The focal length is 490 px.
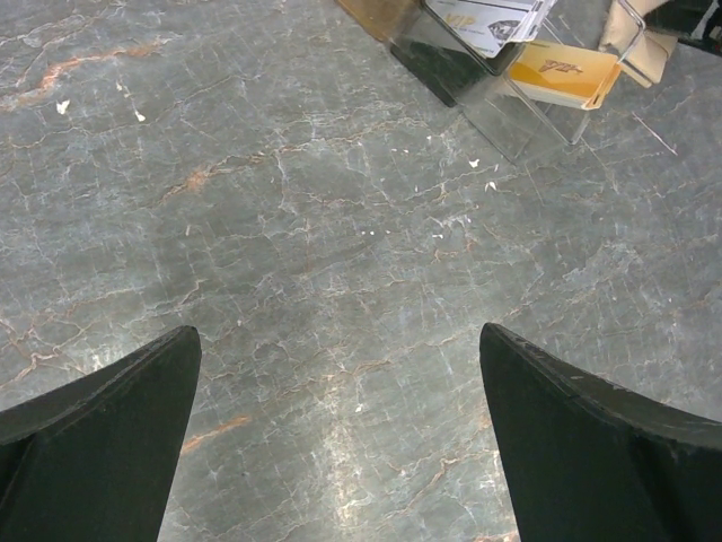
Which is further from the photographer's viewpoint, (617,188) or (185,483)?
(617,188)

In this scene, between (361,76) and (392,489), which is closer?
(392,489)

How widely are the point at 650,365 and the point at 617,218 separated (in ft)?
0.465

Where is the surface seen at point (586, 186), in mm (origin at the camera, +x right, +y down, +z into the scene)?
(213, -80, 469)

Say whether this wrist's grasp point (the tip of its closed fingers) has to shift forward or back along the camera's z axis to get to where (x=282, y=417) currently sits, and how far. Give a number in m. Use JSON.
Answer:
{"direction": "forward", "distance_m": 0.186}

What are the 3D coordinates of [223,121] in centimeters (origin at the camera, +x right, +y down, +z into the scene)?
(-10.0, -10.9, 35.1)

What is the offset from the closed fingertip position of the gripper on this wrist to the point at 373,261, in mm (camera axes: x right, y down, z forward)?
(17, -26, 229)

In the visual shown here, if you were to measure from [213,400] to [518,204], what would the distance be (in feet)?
0.985

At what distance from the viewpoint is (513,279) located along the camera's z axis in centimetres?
42.2

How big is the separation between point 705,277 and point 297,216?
43.0 centimetres

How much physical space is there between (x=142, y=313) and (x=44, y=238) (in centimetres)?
7.6

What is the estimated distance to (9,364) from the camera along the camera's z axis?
28.2 centimetres

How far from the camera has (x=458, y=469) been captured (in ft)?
1.237

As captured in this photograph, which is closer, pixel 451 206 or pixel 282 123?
pixel 282 123

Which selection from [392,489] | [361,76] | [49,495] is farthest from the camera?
[361,76]

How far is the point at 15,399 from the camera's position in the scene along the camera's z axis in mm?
280

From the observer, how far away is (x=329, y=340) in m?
0.356

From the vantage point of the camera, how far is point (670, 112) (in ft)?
1.735

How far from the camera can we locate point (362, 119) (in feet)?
1.287

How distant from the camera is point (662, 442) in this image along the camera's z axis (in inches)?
2.57

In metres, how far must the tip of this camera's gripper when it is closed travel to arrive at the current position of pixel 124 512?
0.073

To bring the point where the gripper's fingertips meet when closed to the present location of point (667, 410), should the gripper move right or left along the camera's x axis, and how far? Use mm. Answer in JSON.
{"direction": "right", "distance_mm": 61}

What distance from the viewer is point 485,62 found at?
0.363m

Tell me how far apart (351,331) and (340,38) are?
9.29 inches

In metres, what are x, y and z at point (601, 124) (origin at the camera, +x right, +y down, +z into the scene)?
(0.238, -0.145, 0.489)

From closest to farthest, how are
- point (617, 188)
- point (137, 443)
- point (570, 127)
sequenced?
point (137, 443), point (570, 127), point (617, 188)

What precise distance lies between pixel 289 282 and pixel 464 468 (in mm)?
197
